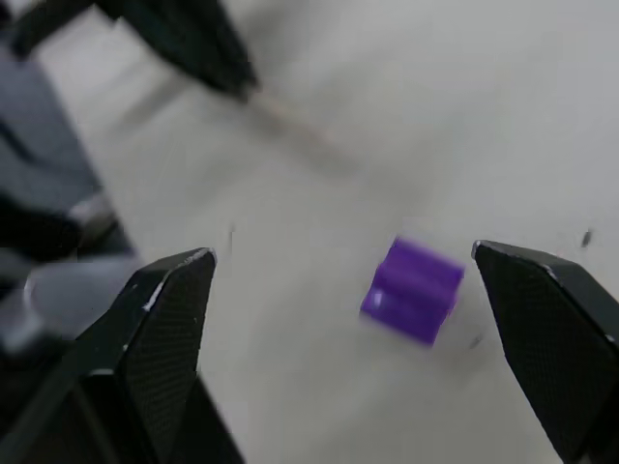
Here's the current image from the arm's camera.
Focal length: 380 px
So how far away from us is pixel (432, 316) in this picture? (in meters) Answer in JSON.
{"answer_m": 0.126}

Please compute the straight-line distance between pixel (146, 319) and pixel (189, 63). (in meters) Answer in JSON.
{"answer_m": 0.143}

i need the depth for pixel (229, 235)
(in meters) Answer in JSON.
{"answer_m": 0.192}

